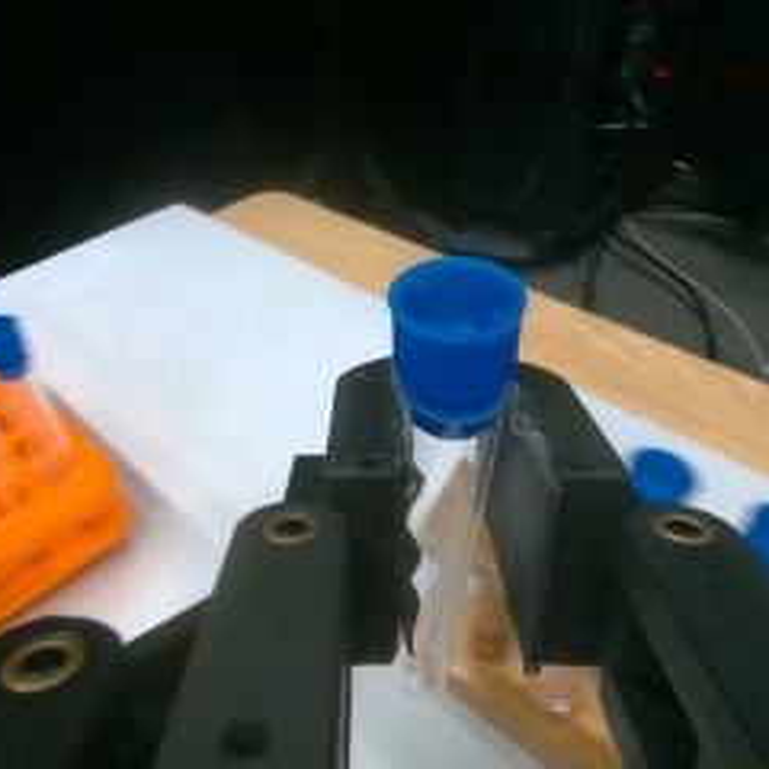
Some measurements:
Suppose a calibration error shifted a marker from the blue-capped test tube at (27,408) to the blue cap at (456,296). In which direction is the shift, left or right?
=> right
Moving straight from the camera at a steady speed, which of the blue-capped test tube or the blue cap at (456,296) would be reached sooner?
=> the blue cap
A horizontal scan of the image sees the blue-capped test tube before the blue cap at (456,296). At which edge, left or right, does the scan finish?
=> right
With fake shallow focus locked on the nearest part of the scene, which of the blue-capped test tube or the blue cap at (456,296) would look crisper?
=> the blue cap
